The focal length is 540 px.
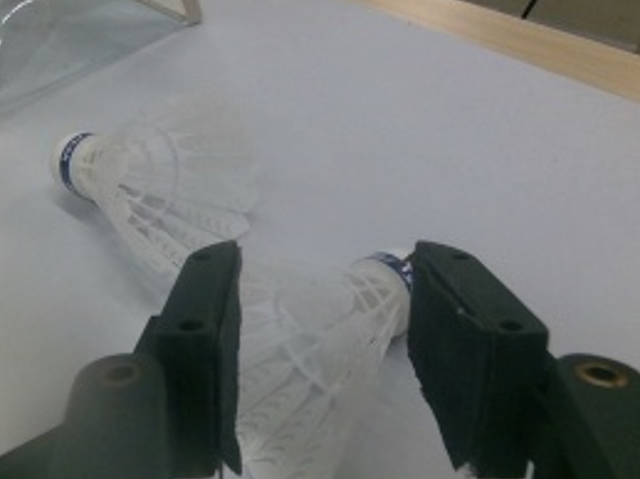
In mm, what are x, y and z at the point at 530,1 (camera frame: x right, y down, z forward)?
(499, -570, 1333)

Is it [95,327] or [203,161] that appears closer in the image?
[95,327]

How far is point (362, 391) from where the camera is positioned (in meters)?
0.161

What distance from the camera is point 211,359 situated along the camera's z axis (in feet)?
0.236

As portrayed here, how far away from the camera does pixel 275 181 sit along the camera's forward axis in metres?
0.227

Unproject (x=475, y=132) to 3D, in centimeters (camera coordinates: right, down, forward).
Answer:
(7.3, -5.0, 26.0)

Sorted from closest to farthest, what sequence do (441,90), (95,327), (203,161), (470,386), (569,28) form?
(470,386)
(95,327)
(203,161)
(441,90)
(569,28)

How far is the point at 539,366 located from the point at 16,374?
5.90 inches

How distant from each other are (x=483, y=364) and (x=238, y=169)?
14.9cm

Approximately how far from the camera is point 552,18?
52.37 inches

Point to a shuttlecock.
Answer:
(312, 351)

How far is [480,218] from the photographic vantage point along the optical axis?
0.219 metres

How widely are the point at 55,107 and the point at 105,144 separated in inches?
3.48

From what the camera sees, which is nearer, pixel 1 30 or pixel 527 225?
pixel 527 225

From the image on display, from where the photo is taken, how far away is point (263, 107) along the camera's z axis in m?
0.265

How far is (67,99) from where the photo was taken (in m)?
0.261

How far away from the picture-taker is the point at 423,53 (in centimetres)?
31.0
